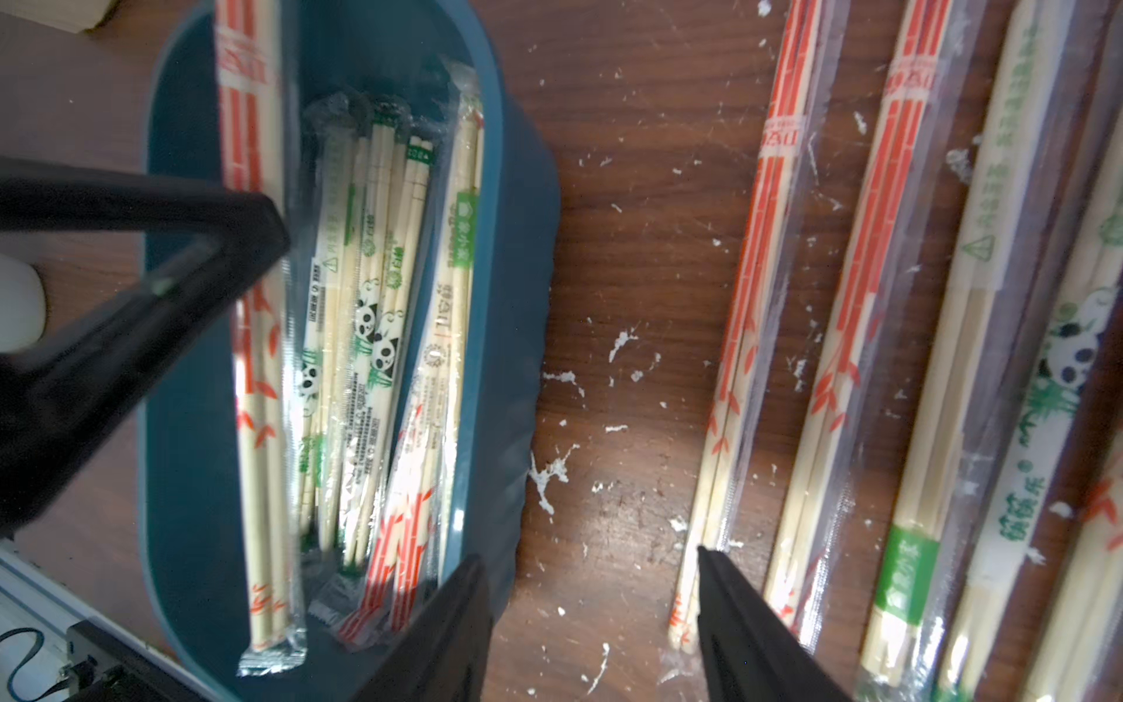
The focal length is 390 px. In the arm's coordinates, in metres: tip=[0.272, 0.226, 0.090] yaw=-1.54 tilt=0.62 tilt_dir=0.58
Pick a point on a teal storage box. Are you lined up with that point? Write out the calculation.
Teal storage box: at (372, 45)
Going straight down, the gripper lands at: (647, 497)
Error right in the picture ≈ -0.090 m
Error up in the picture ≈ 0.162 m
Picture right, in the arm's axes = (cos(yaw), sin(yaw)) = (cos(-1.54), sin(-1.54)) = (0.031, -1.000)
Picture up, in the arm's axes = (-sin(yaw), cos(yaw)) = (1.000, 0.031)
Move = error right × picture right + error up × picture up = -0.090 × (0.031, -1.000) + 0.162 × (1.000, 0.031) = (0.159, 0.095) m
Goal = tip + move = (0.272, 0.226) + (0.159, 0.095) = (0.431, 0.321) m
Length of the move = √(0.159² + 0.095²) = 0.185 m
Lined up (within 0.02 m)? 0.185 ≥ 0.02, so no
